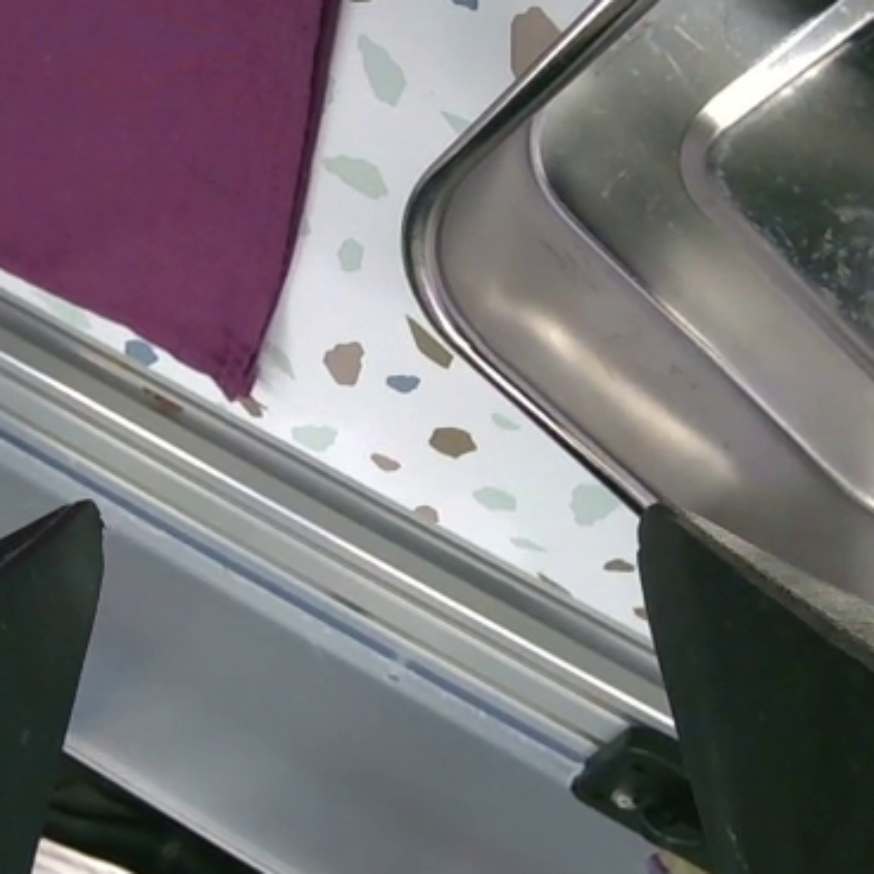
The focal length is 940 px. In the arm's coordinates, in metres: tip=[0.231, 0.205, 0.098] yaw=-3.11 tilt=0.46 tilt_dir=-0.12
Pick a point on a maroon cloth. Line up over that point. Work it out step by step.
Maroon cloth: at (70, 84)
Spot straight below the gripper: (492, 317)
Offset right in the image ≈ -0.131 m
Offset up in the image ≈ 0.003 m
Image right, in the arm's axes = (cos(yaw), sin(yaw)) = (cos(-3.11), sin(-3.11)) = (-1.000, -0.032)
Image up, in the arm's axes = (-sin(yaw), cos(yaw)) = (0.032, -1.000)
Move = offset right * image right + offset up * image up = -0.131 * (-1.000, -0.032) + 0.003 * (0.032, -1.000) = (0.131, 0.001) m
New position = tip + move = (0.231, 0.205) + (0.131, 0.001) = (0.362, 0.206) m
Distance to move = sqrt(0.131^2 + 0.001^2) = 0.131 m
Lined up before moving (within 0.02 m)? 0.131 >= 0.02, so no
